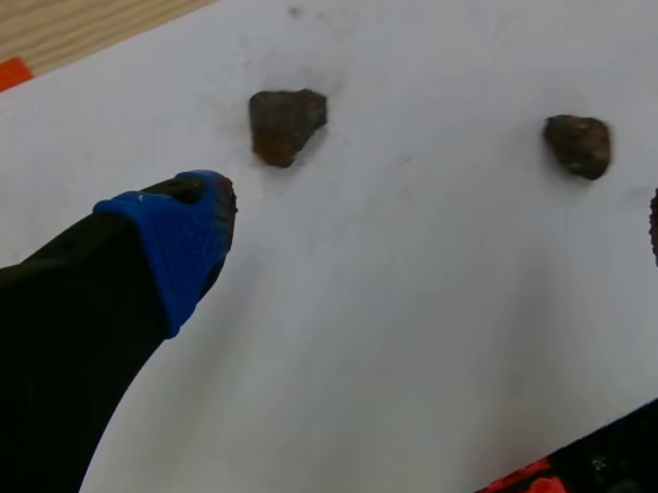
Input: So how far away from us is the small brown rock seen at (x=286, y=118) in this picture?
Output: around 160 millimeters
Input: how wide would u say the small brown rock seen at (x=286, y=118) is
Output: around 22 millimeters
